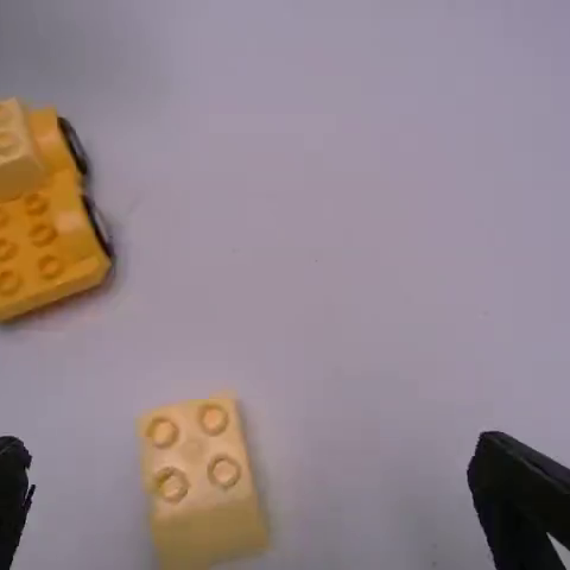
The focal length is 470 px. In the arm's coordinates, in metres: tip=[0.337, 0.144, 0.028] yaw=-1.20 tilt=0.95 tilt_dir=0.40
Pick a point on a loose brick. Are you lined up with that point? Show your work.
Loose brick: at (206, 485)
Spot straight below the gripper: (258, 486)
Error right in the image ≈ -0.016 m
Error up in the image ≈ 0.000 m
Image right, in the arm's axes = (cos(yaw), sin(yaw)) = (cos(-1.20), sin(-1.20)) = (0.362, -0.932)
Image up, in the arm's axes = (-sin(yaw), cos(yaw)) = (0.932, 0.362)
Move = error right × image right + error up × image up = -0.016 × (0.362, -0.932) + 0.000 × (0.932, 0.362) = (-0.006, 0.015) m
Target = tip + move = (0.337, 0.144) + (-0.006, 0.015) = (0.331, 0.159) m
Length of the move = √((-0.006)² + 0.015²) = 0.016 m
Lined up (within 0.02 m)? 0.016 < 0.02, so yes
